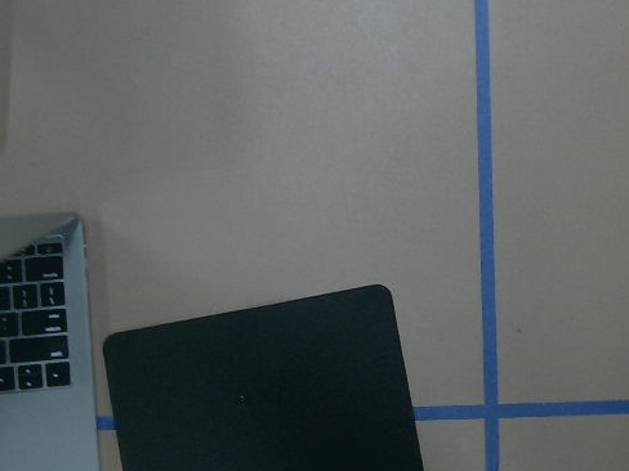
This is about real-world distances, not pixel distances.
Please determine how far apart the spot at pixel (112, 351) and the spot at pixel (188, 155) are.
15.0cm.

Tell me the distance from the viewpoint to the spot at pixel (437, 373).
42.5cm.

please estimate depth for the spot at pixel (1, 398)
39.3cm.

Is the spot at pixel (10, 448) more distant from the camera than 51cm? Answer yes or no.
No.

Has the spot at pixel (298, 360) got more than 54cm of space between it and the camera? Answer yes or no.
No.

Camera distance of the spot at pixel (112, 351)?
40.8cm.

